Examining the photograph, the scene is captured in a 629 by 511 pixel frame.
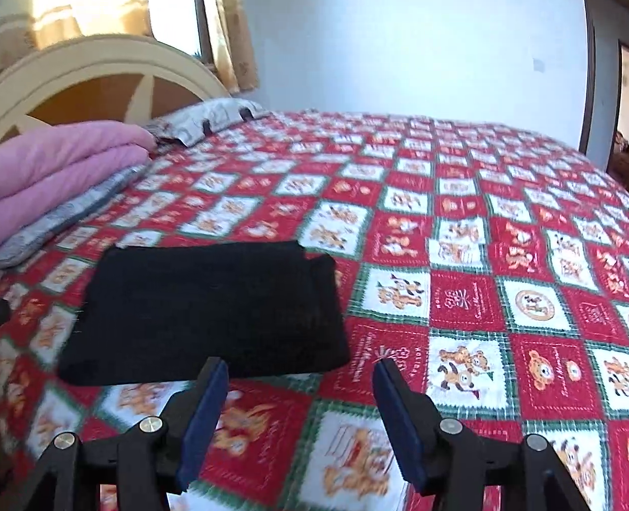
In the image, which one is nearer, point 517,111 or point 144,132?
point 144,132

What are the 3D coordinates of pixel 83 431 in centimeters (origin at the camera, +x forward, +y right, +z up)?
(19.3, -21.2, -15.7)

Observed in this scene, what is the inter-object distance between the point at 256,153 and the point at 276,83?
1741mm

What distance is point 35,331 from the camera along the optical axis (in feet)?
0.94

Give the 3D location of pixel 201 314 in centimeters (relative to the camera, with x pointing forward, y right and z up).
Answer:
(26.4, -10.2, -5.2)

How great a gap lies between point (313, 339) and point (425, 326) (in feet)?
0.38

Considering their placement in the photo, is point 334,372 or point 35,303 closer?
point 334,372

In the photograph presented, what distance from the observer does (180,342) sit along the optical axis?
25.0 centimetres

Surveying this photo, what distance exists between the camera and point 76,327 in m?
0.26

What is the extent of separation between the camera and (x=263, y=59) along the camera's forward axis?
6.768ft

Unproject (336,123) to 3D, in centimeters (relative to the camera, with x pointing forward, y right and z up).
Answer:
(111.1, 8.8, 50.2)

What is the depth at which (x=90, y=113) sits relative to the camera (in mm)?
852

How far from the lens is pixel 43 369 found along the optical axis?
0.797 ft

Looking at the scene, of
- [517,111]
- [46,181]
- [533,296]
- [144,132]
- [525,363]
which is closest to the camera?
[525,363]

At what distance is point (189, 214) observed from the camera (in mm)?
506

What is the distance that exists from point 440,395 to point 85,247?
0.57 metres

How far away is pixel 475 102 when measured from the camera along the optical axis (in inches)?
71.82

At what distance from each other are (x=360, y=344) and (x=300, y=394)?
7.3 centimetres

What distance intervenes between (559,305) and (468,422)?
0.657 feet

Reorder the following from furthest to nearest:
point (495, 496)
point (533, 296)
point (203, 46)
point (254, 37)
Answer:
1. point (254, 37)
2. point (203, 46)
3. point (533, 296)
4. point (495, 496)

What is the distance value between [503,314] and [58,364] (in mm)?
471

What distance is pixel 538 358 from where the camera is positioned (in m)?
0.23

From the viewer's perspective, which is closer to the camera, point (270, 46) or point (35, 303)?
point (35, 303)
